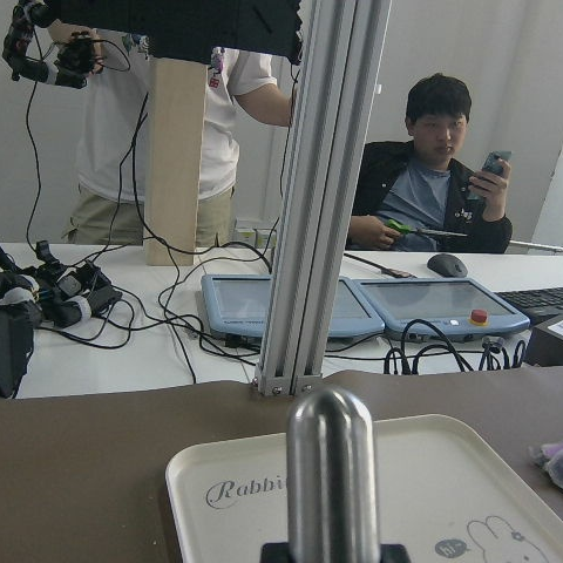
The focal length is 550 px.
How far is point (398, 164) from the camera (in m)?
1.707
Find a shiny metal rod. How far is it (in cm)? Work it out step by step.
Position in the image: (333, 528)
Opposite edges: (288, 476), (376, 473)
Size in the image = sqrt((376 - 288)^2 + (476 - 473)^2) = 88 px
Real size ≈ 2.0 cm
Depth = focal length * real size / size in the image = 550 * 2.0 / 88 = 12.5 cm
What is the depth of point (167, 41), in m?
0.939
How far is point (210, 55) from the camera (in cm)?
97.5
